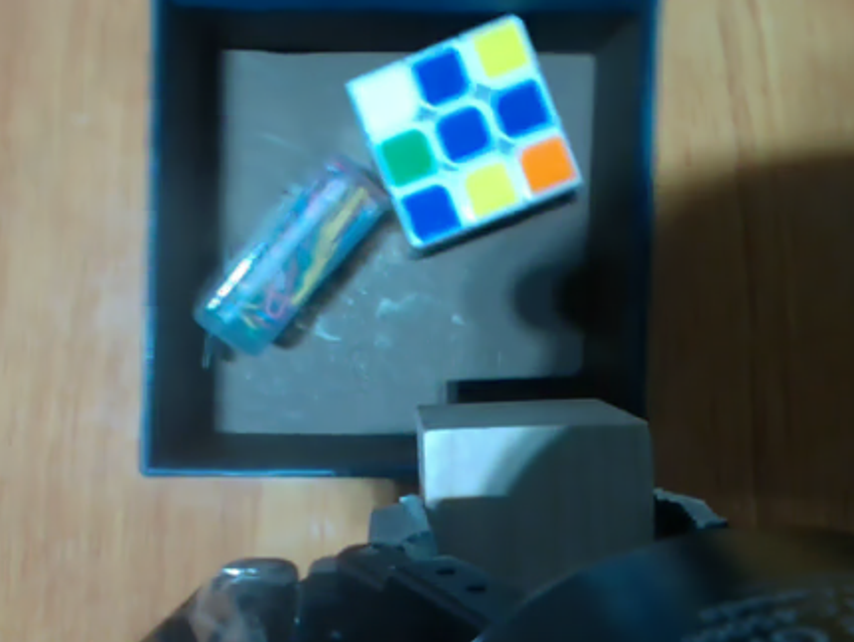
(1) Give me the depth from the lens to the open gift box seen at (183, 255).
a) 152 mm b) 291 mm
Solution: b) 291 mm
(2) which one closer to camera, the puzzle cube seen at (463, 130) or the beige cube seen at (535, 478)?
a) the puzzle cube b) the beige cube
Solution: b) the beige cube
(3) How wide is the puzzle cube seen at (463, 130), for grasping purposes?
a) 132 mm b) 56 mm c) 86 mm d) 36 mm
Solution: b) 56 mm
